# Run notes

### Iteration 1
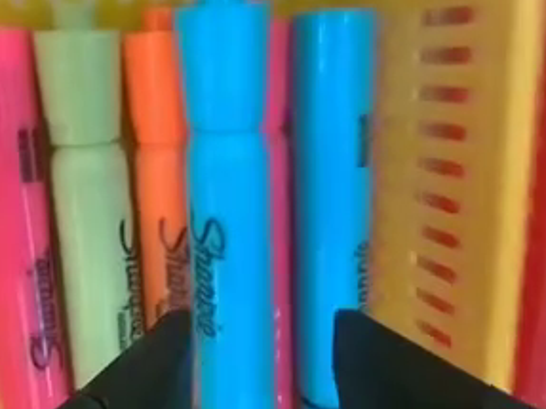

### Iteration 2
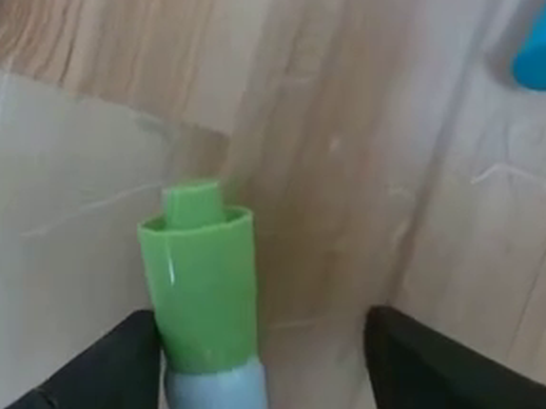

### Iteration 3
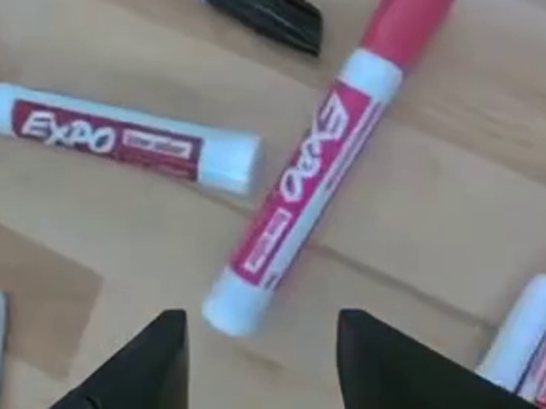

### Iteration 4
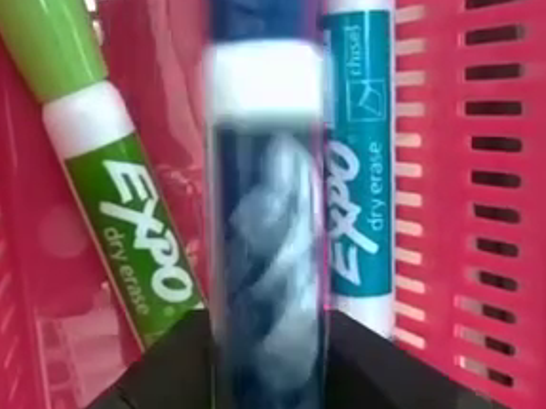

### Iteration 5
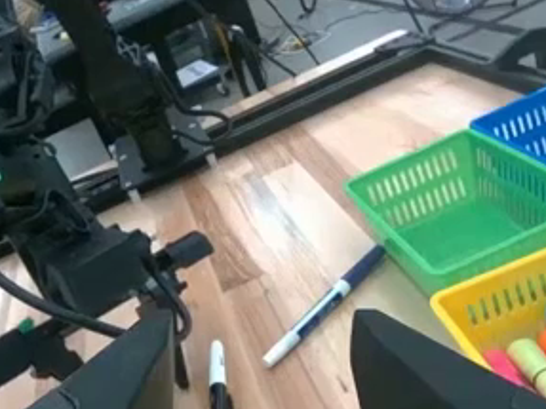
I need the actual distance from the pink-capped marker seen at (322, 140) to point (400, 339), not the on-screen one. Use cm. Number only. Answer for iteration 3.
9.2
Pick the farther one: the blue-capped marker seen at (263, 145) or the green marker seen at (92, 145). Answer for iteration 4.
green marker
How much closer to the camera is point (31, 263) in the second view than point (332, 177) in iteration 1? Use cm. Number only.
2.9
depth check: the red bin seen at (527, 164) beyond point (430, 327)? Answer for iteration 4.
no
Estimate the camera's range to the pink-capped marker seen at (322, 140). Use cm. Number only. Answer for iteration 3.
17.8
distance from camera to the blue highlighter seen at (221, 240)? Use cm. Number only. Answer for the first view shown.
12.3
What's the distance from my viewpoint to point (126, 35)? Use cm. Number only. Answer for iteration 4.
13.2
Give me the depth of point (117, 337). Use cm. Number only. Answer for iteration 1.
13.7
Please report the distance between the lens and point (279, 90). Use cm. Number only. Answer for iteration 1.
13.1
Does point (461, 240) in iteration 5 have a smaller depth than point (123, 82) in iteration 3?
no
